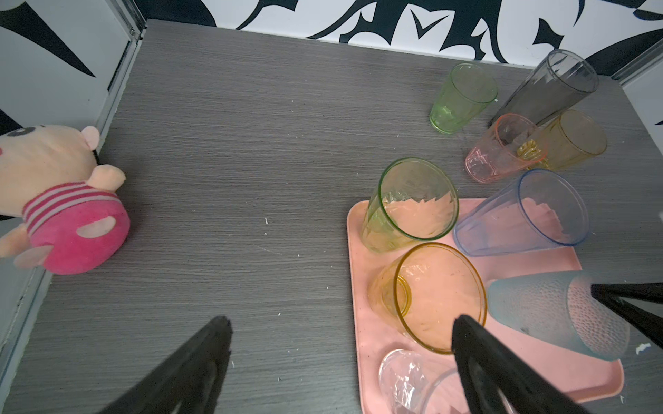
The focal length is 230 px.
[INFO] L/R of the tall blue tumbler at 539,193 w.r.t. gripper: right
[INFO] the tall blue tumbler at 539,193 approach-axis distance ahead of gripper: 18.6 cm
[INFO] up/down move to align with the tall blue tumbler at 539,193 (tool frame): down: 3.1 cm
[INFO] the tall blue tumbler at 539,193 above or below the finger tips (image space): above
